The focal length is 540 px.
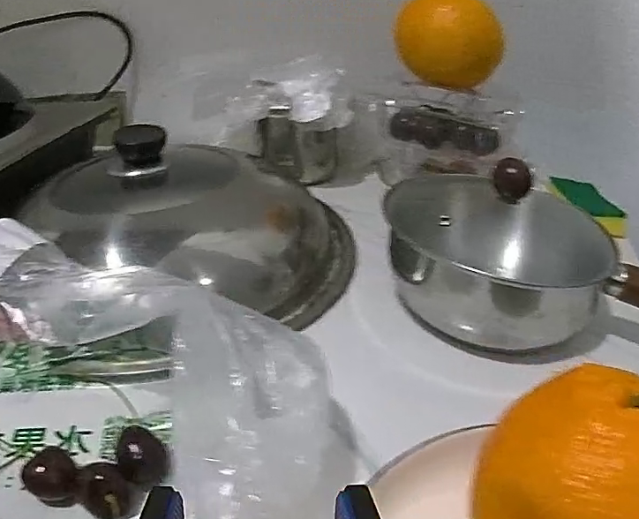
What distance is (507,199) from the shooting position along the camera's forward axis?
13.62 inches

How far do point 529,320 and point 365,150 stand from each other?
1.114 ft

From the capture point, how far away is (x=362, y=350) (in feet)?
1.11

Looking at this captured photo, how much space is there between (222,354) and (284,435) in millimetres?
43

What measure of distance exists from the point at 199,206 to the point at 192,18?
35.9cm

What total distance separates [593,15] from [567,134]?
144 millimetres

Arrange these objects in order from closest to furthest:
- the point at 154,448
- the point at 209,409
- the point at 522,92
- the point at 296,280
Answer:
1. the point at 209,409
2. the point at 154,448
3. the point at 296,280
4. the point at 522,92

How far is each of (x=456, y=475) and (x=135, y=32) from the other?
0.63 metres

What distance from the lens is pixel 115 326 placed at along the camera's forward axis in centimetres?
25.8

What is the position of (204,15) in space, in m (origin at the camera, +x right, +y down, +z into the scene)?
(-0.129, -0.300, 0.602)

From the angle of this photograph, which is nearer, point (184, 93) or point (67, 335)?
point (67, 335)

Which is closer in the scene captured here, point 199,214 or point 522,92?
point 199,214

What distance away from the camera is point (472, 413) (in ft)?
0.96

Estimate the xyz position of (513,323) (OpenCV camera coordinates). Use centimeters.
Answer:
(11.9, 3.5, 31.6)

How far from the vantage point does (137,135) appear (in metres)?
0.39

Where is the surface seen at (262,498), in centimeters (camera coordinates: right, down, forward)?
(-1.9, 8.3, 17.6)

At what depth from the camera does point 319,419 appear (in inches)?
8.32

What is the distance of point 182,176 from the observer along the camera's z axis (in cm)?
40.0

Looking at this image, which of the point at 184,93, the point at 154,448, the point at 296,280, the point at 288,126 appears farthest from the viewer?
the point at 184,93

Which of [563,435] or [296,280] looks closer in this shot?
[563,435]

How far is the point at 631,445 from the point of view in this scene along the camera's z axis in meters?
0.15

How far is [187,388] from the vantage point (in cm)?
19.9

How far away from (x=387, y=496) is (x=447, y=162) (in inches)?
13.05
